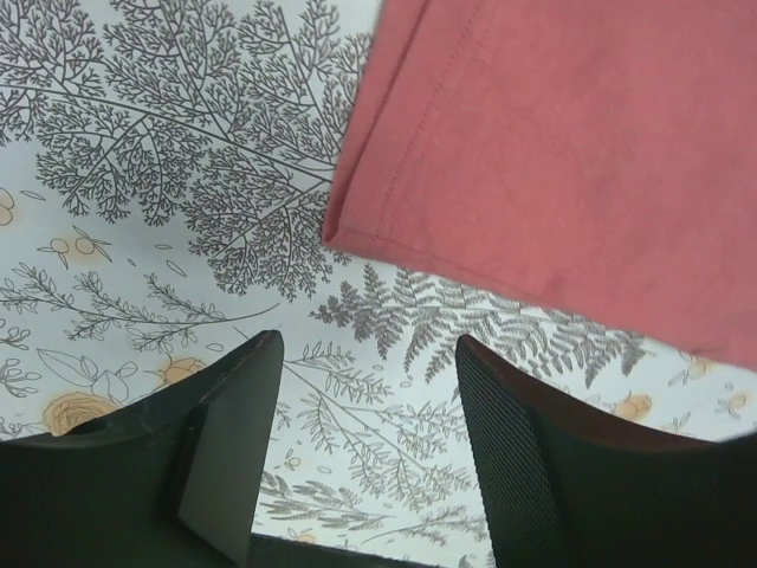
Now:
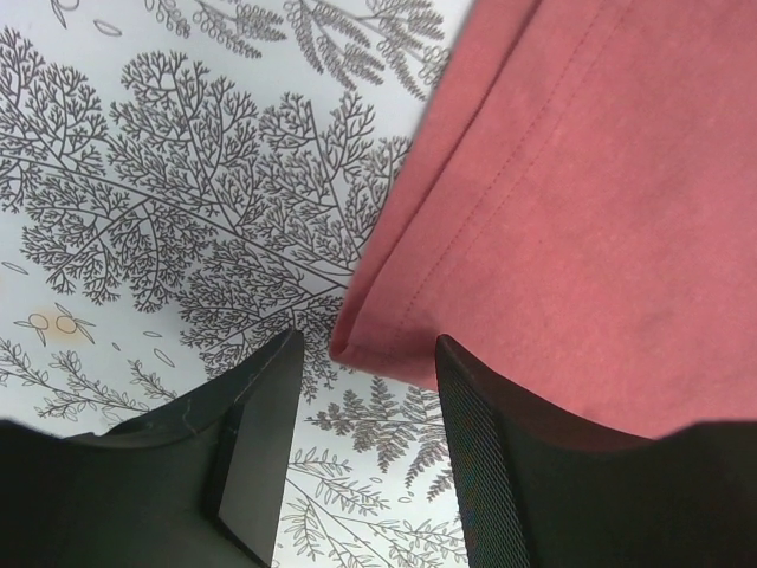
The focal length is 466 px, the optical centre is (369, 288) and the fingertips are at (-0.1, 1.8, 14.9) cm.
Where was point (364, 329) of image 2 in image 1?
[350, 219]
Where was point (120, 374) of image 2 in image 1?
[138, 289]
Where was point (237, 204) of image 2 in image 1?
[226, 111]
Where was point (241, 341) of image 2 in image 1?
[244, 244]
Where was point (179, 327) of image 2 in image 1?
[186, 237]
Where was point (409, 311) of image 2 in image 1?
[389, 197]
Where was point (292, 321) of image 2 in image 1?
[287, 219]
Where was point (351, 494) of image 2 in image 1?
[357, 383]
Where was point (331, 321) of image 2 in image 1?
[321, 215]
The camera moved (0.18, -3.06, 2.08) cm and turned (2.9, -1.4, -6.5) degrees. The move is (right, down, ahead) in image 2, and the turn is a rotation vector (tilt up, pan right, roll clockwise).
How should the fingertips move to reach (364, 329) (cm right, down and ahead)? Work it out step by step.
Same point in image 1: (350, 219)
Lens distortion: small
With the camera's turn undone = (350, 219) rotated by (-2.9, 1.4, 6.5) degrees = (368, 242)
Parallax in y = 242 - 329 = -87 px
Pixels from centre = 242 - 288 = -46 px
Depth = (focal length * move down - pixels from centre * move ahead) / parallax = (466 * (-3.06) - (-46) * 2.08) / (-87) = (-1425.96 - (-95.68)) / (-87) = -1330.28 / (-87) = 15.3 cm
Right of the camera = (x - centre x) * depth / focal length = (364 - 369) * 15.3 / 466 = -0.2 cm
Down from the camera = (y - centre y) * depth / focal length = (329 - 288) * 15.3 / 466 = 1.3 cm
From the fingertips = (right, down, depth) - fingertips = (-0.2, 1.3, 15.3) - (-0.1, 1.8, 14.9) = (-0.1, -0.5, 0.4) cm
Would the fingertips close on that exact spot? maybe
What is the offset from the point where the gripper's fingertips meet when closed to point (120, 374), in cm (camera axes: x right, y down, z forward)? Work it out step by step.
Same point in image 1: (138, 289)
Lens distortion: small
With the camera's turn undone = (138, 289) rotated by (-2.9, 1.4, 6.5) degrees = (152, 287)
Parallax in y = 287 - 374 = -87 px
Pixels from centre = 287 - 288 = -1 px
Depth = (focal length * move down - pixels from centre * move ahead) / parallax = (466 * (-3.06) - (-1) * 2.08) / (-87) = (-1425.96 - (-2.08)) / (-87) = -1423.88 / (-87) = 16.4 cm
Right of the camera ≈ -8.9 cm
Down from the camera ≈ 3.1 cm
From the fingertips = (right, down, depth) - fingertips = (-8.9, 3.1, 16.4) - (-0.1, 1.8, 14.9) = (-8.8, 1.3, 1.5) cm
Would the fingertips close on that exact spot? no
